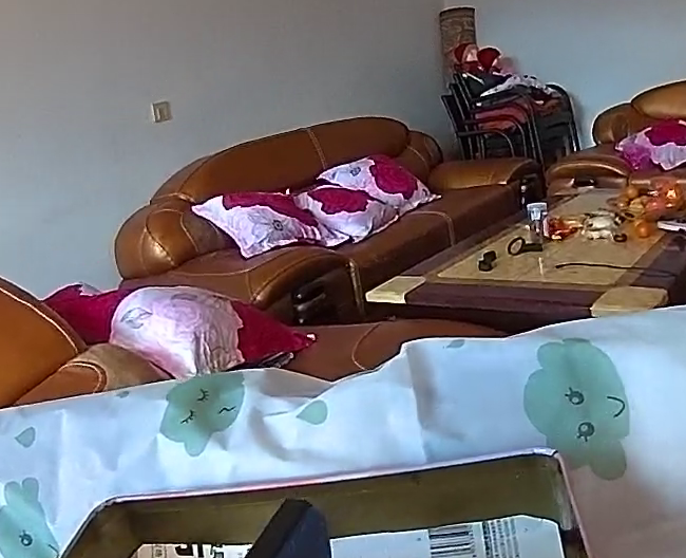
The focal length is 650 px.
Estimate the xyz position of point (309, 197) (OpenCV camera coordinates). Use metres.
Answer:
(-0.150, -0.347, 2.780)

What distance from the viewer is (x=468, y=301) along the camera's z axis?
5.010ft

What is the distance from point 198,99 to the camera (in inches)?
118.68

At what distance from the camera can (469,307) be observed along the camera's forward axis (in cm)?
152.0

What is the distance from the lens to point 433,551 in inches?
9.46

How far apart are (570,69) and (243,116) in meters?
2.26

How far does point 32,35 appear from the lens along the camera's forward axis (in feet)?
7.65

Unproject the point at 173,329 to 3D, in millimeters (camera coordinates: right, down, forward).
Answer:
(-366, 98, 1352)

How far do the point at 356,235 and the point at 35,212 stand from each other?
1.34 m

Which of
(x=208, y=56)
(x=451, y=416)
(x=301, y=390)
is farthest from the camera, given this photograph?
(x=208, y=56)

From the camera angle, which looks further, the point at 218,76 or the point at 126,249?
the point at 218,76

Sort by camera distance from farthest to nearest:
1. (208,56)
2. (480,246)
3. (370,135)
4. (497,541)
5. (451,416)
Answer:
(370,135), (208,56), (480,246), (451,416), (497,541)

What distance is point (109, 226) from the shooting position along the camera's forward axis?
2.68 meters

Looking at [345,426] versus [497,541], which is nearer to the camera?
[497,541]

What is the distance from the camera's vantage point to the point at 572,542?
0.22 m

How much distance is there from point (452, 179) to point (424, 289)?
1959 millimetres

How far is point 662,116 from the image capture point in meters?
3.43

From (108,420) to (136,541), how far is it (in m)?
0.07

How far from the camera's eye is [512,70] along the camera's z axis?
14.101 feet

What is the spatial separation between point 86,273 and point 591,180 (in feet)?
8.39

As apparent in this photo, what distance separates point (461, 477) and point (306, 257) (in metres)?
2.06

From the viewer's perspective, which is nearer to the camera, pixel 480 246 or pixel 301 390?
pixel 301 390

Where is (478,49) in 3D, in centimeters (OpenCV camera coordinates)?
(84.8, -157.2, 416.1)
